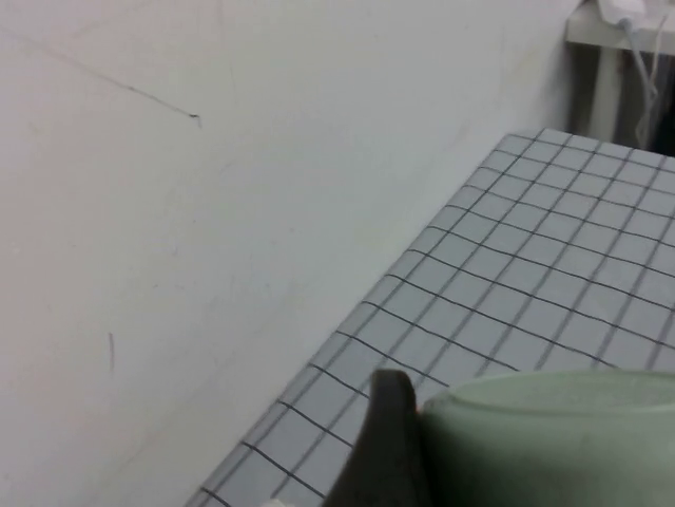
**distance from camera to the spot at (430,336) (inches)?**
Approximately 24.6 in.

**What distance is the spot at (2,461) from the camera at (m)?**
That's 0.349 m.

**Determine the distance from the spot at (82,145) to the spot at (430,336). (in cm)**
It's about 39.3 cm.

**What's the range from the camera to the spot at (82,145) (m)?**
Roughly 0.326 m.

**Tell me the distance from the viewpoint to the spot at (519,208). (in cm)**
Its depth is about 77.0 cm.

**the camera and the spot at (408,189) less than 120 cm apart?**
Yes

